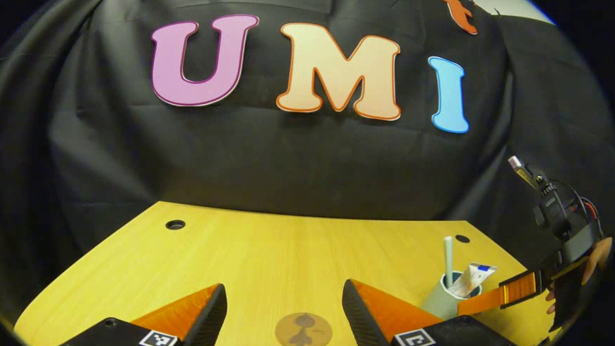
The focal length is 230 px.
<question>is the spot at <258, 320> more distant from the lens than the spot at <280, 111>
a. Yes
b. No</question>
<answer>b</answer>
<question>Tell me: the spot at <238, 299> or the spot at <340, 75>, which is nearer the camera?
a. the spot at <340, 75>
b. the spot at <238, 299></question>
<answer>b</answer>
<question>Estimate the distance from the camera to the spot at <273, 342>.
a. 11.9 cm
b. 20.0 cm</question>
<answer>b</answer>
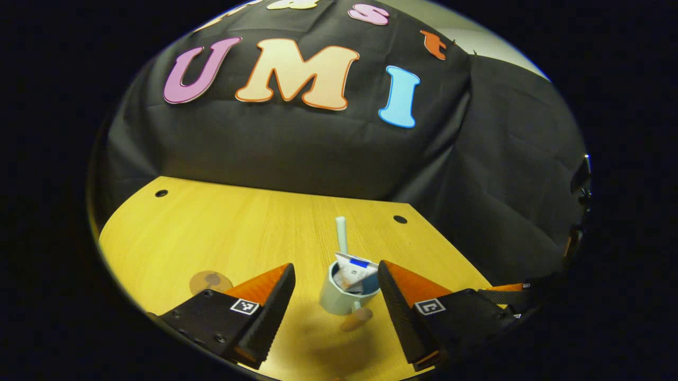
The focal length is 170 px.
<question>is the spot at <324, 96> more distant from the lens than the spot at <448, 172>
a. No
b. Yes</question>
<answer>a</answer>
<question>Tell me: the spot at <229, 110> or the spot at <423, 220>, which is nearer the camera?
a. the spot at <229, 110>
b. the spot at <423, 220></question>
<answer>a</answer>
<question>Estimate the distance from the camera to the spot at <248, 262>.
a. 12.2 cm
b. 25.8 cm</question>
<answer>b</answer>
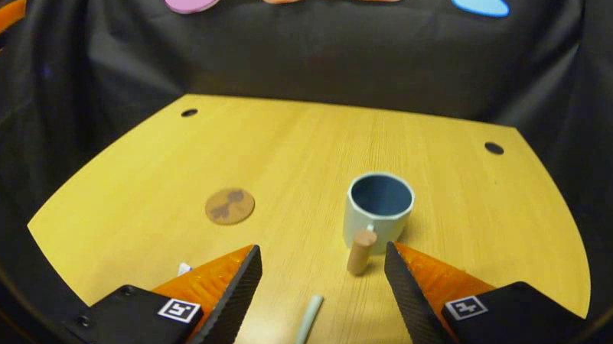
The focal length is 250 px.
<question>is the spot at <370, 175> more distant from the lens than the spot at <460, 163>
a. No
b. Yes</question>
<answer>a</answer>
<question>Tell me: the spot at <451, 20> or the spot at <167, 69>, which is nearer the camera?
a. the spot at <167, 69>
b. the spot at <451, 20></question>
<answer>b</answer>
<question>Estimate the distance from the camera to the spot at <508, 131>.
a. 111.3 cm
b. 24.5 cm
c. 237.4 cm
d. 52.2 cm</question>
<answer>d</answer>
